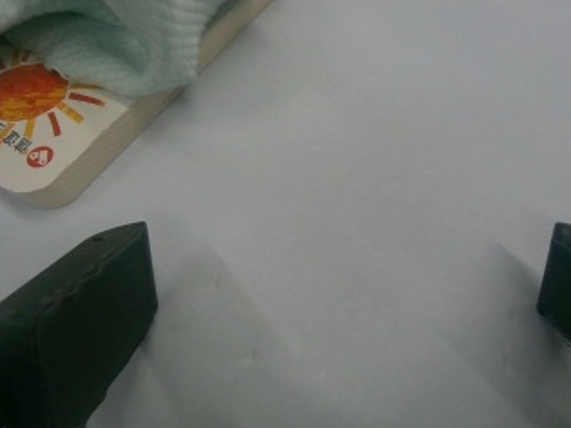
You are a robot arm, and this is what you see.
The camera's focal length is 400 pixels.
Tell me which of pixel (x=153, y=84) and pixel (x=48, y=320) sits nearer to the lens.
pixel (x=48, y=320)
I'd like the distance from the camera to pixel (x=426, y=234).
approx. 10.2 cm
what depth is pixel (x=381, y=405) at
approx. 8.5 cm
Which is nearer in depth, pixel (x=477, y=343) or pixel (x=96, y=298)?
pixel (x=96, y=298)
